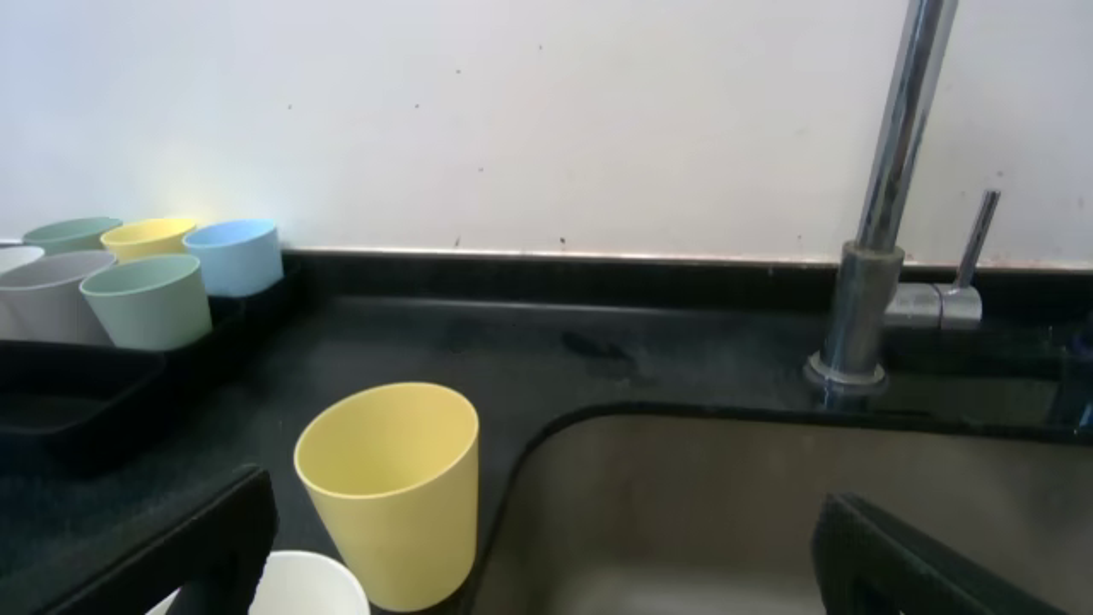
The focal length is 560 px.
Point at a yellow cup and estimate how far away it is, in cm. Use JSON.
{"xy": [385, 455], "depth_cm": 27.6}
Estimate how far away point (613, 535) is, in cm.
29.8
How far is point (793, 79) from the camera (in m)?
0.417
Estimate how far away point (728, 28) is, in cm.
40.9
